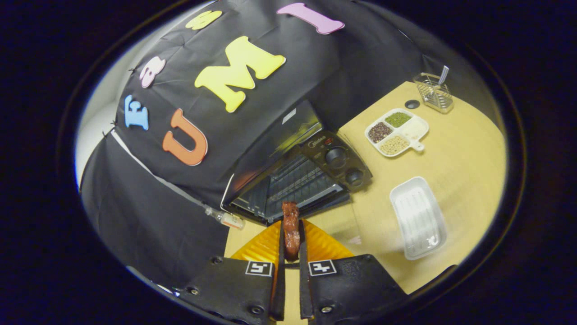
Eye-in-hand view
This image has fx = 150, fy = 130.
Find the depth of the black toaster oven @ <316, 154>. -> ~9.1in.
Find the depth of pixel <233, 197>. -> ~12.7in.
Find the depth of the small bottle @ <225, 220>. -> ~21.0in.
